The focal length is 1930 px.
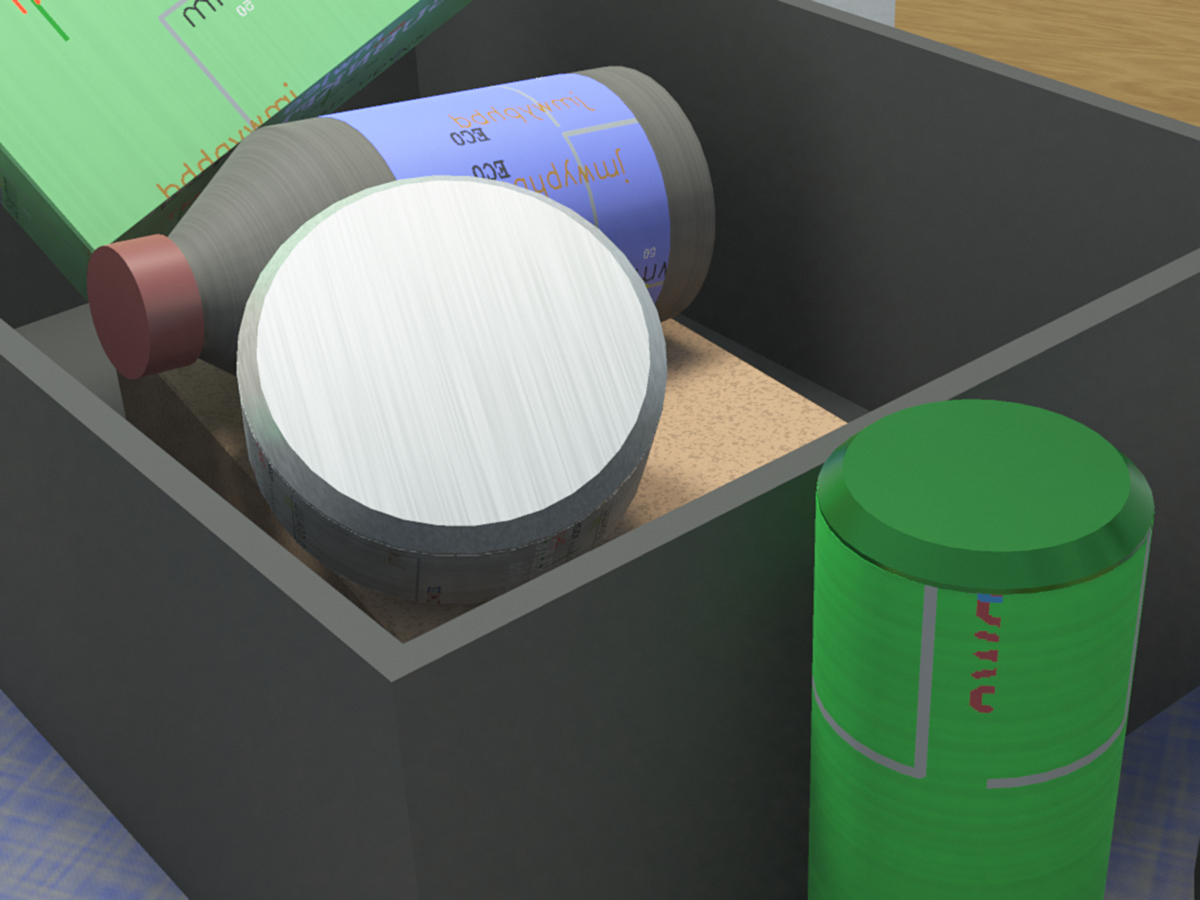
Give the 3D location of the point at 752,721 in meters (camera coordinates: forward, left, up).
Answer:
(0.354, -0.028, -0.050)

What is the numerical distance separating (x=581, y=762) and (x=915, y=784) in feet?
0.185

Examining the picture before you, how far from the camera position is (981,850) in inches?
12.38

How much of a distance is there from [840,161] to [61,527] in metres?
0.255

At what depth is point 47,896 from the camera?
1.390 ft

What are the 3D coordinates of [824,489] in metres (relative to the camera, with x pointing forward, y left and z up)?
(0.310, -0.036, -0.006)

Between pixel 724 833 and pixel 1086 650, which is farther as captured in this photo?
pixel 724 833

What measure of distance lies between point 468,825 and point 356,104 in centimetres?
43.3

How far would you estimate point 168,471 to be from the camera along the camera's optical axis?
0.344 m

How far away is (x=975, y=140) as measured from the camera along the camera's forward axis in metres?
0.505

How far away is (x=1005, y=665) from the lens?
29.4 centimetres

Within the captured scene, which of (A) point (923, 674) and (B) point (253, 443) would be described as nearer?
(A) point (923, 674)

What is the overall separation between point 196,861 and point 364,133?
0.165 metres

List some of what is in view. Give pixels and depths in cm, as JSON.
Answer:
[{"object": "can", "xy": [449, 387], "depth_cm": 37.5}]

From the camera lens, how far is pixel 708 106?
586 millimetres

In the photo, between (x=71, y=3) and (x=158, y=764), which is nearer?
(x=158, y=764)

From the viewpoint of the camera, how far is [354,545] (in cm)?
37.0

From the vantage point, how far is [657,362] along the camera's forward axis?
0.384 m
